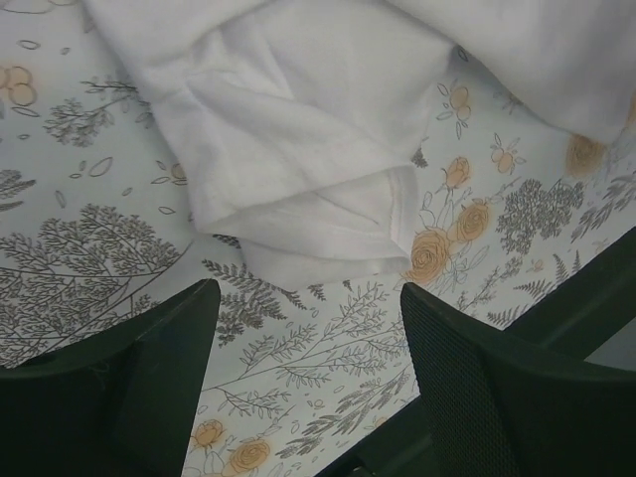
Looking through the camera, pixel 527,241 is about 29 centimeters away.
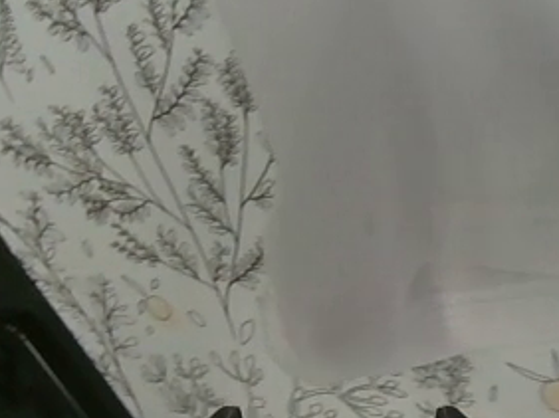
Looking through the camera, pixel 292,119 is about 19 centimeters away.
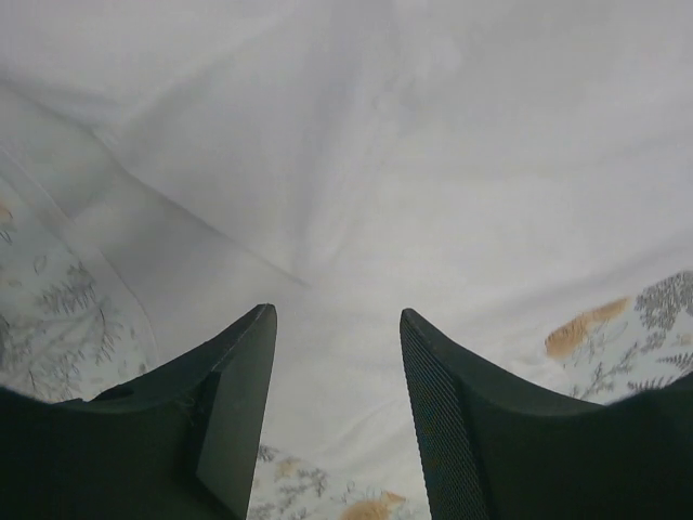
Looking through the camera, pixel 164,199 is about 22 centimeters away.
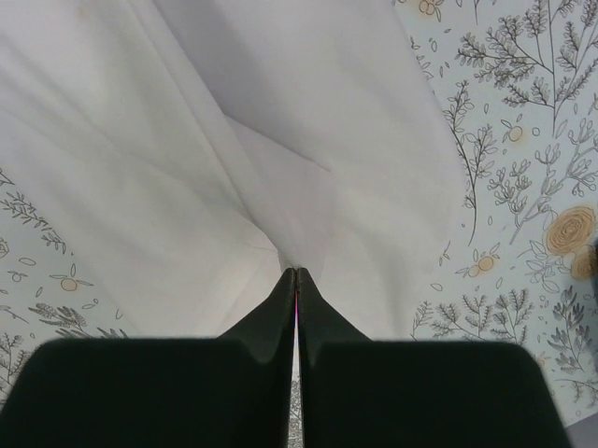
Looking through the camera, pixel 537,35 is about 20 centimeters away.
